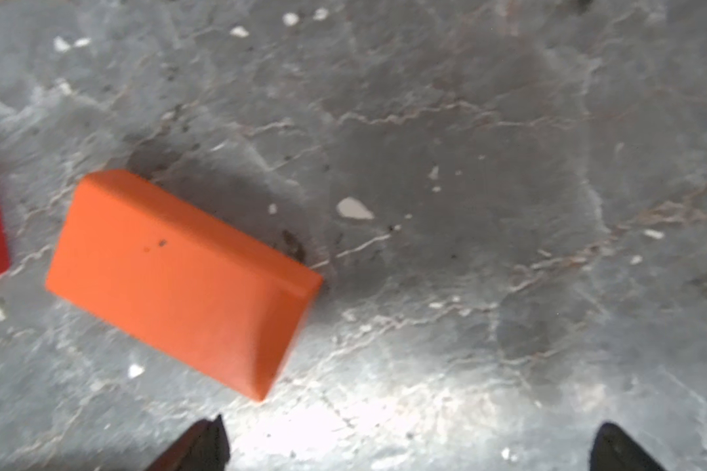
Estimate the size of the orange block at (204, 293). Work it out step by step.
Actual size ≈ 5.9 cm
Edges: (66, 219), (292, 340)
Apparent size = √((292 − 66)² + (340 − 219)²) = 256 px
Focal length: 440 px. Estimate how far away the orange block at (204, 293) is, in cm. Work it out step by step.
Distance = focal length × actual size / apparent size = 440 × 5.9 / 256 = 10.1 cm
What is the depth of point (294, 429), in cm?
12.4
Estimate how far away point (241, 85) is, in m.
0.112
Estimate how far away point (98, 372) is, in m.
0.126
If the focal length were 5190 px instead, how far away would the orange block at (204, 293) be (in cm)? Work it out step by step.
Distance = focal length × actual size / apparent size = 5190 × 5.9 / 256 = 119.6 cm
